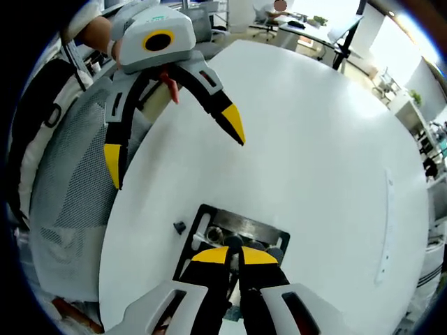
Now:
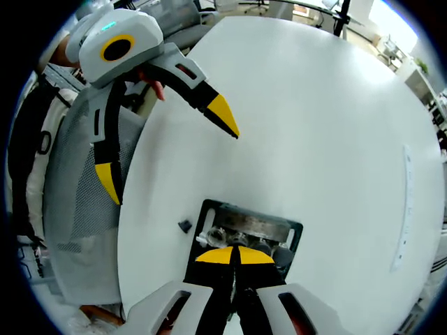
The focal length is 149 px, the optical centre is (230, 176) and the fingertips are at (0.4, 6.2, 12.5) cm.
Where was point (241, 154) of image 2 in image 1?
[239, 164]
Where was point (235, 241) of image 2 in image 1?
[231, 241]
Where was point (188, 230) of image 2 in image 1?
[182, 232]
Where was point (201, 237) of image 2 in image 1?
[198, 236]
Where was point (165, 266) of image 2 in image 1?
[153, 266]
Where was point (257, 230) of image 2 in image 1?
[251, 232]
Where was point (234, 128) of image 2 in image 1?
[241, 135]
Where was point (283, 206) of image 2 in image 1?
[274, 215]
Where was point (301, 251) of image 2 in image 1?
[288, 259]
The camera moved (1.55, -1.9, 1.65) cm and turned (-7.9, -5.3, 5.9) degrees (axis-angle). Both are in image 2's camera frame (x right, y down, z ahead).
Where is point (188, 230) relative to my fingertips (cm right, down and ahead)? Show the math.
In image 1: (182, 232)
Lens distortion: small
With the camera's turn undone = (182, 232) rotated by (7.9, 5.3, -5.9) degrees = (203, 212)
Shift in y = 212 - 230 = -18 px
Pixels from centre = 212 - 176 = 36 px
Depth = (focal length * move down - pixels from centre * move ahead) / shift = (149 * (-1.9) - 36 * 1.65) / (-18) = (-283.1 - 59.4) / (-18) = -342.5 / (-18) = 19.0 cm
Right of the camera: about -5.7 cm
Down from the camera: about 7.5 cm
Offset = (right, down, depth) - fingertips = (-5.7, 7.5, 19.0) - (0.4, 6.2, 12.5) = (-6.1, 1.3, 6.5) cm
Is that point where the fingertips would close? no
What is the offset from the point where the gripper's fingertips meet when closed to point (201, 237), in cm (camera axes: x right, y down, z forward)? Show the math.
In image 1: (198, 236)
Lens distortion: small
With the camera's turn undone = (198, 236) rotated by (7.9, 5.3, -5.9) degrees = (218, 215)
Shift in y = 215 - 237 = -22 px
Pixels from centre = 215 - 176 = 39 px
Depth = (focal length * move down - pixels from centre * move ahead) / shift = (149 * (-1.9) - 39 * 1.65) / (-22) = (-283.1 - 64.35) / (-22) = -347.45 / (-22) = 15.8 cm
Right of the camera: about -3.3 cm
Down from the camera: about 7.0 cm
Offset = (right, down, depth) - fingertips = (-3.3, 7.0, 15.8) - (0.4, 6.2, 12.5) = (-3.7, 0.8, 3.3) cm
Is that point where the fingertips would close? no
